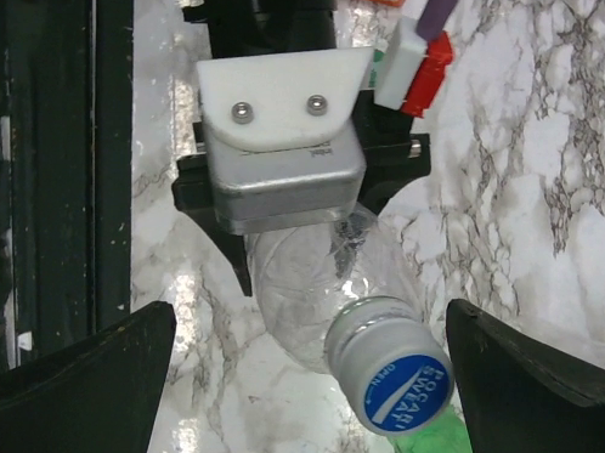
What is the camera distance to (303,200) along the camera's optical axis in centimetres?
13.0

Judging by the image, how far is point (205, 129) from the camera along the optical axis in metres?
0.13

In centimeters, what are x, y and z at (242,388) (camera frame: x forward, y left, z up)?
(42.2, 5.3, -14.4)

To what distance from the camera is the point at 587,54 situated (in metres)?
0.41

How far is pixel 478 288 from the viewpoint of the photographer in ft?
1.37

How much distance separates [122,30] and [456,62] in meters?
0.28

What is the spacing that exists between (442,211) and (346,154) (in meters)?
0.31

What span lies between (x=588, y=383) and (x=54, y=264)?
0.43 metres

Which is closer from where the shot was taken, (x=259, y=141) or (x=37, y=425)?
(x=37, y=425)

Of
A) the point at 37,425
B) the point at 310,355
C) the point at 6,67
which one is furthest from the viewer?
the point at 6,67

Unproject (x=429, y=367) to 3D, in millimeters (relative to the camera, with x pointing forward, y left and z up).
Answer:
(120, -33, -36)

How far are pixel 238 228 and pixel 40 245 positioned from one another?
350 mm

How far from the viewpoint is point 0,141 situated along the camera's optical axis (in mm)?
411

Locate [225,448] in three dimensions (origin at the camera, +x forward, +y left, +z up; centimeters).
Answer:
(42.5, 7.0, -20.1)

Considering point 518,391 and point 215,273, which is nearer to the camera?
point 518,391

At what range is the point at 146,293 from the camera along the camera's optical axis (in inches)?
16.50

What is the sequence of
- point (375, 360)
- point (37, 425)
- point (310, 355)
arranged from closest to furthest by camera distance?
point (37, 425), point (375, 360), point (310, 355)

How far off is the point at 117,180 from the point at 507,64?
0.35 metres

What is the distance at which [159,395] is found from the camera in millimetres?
138

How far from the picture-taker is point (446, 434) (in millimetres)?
326

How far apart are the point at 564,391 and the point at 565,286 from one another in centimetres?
39.7

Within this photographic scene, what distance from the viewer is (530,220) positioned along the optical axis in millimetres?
415
